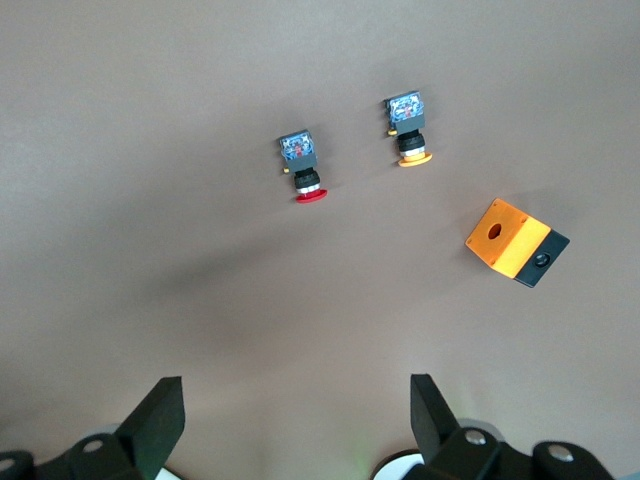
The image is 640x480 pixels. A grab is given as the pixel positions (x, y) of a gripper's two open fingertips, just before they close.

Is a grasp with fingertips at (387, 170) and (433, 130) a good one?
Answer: Yes

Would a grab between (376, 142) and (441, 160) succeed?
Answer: Yes

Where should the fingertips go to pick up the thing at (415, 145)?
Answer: [[378, 135], [427, 121]]

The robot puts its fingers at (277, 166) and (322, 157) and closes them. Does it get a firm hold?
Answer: Yes

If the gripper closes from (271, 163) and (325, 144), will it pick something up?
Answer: Yes

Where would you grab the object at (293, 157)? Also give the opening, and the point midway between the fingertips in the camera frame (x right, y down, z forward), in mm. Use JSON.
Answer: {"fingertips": [[276, 172], [325, 158]], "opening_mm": 59, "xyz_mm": [-24, -88, 444]}

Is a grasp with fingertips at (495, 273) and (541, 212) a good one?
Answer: Yes

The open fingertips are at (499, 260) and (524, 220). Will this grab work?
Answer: No

